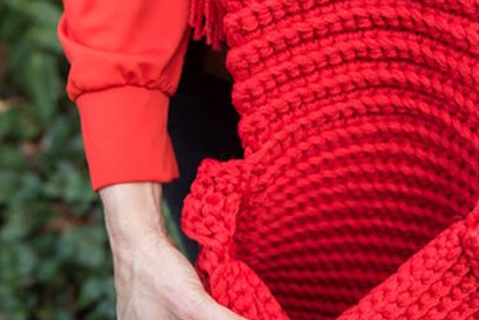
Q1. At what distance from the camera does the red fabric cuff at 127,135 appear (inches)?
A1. Approx. 24.2 inches

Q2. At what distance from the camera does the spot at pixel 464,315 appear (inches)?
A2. Approx. 23.3 inches

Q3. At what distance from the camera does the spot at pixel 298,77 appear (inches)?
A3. Approx. 23.9 inches

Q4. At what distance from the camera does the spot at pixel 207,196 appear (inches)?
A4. Approx. 23.1 inches

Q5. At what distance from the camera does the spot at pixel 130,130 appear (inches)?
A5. Approx. 24.2 inches

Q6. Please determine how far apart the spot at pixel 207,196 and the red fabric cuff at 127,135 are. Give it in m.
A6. Approx. 0.074 metres

